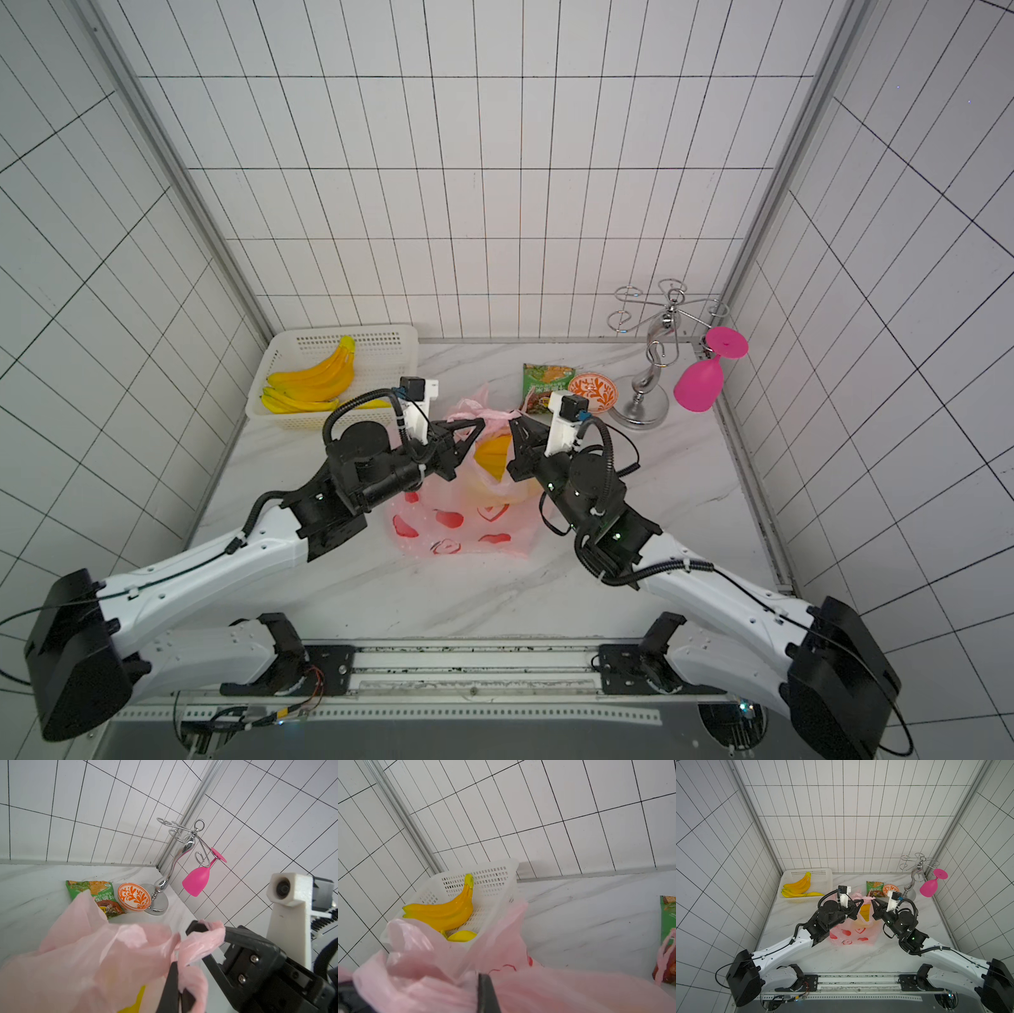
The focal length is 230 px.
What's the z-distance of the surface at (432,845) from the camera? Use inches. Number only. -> 32.7
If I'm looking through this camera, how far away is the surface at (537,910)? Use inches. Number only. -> 22.8
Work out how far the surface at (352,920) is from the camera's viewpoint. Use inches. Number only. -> 25.5
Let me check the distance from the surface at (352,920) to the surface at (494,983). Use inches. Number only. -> 27.4
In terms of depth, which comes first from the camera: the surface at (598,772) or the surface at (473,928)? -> surface at (598,772)
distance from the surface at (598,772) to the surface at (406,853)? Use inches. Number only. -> 25.7
